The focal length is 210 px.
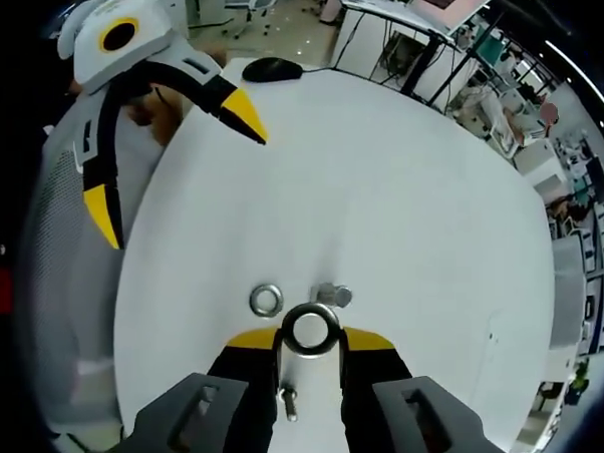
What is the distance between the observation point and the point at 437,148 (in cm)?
32.5

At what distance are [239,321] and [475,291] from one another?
349mm

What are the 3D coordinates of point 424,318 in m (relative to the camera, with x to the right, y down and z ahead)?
(0.160, 0.117, 0.224)

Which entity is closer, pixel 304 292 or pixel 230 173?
pixel 304 292

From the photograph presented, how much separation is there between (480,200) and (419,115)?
0.211 meters

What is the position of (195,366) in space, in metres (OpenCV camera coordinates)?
(-0.117, 0.151, 0.174)

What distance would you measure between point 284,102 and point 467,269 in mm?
393

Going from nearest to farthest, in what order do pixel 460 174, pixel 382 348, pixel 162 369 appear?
pixel 382 348, pixel 162 369, pixel 460 174

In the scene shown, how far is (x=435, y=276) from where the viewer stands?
24.5 centimetres

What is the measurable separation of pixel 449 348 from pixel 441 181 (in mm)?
266

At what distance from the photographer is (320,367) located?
193 millimetres

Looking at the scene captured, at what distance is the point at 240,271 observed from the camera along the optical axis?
215 mm

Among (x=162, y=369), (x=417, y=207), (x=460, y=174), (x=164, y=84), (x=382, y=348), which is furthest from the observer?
(x=460, y=174)

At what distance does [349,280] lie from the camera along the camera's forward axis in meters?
0.228

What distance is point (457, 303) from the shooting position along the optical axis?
0.237m

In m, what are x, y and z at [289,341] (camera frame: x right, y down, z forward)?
(-0.008, 0.070, 0.117)

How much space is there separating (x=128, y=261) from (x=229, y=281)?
139 millimetres

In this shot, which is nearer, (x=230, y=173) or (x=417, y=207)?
(x=230, y=173)

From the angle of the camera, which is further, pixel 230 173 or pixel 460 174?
pixel 460 174

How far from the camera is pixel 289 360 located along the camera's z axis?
7.55 inches

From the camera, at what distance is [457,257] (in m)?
0.260

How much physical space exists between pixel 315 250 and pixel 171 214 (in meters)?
0.178

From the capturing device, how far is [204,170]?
0.804 ft
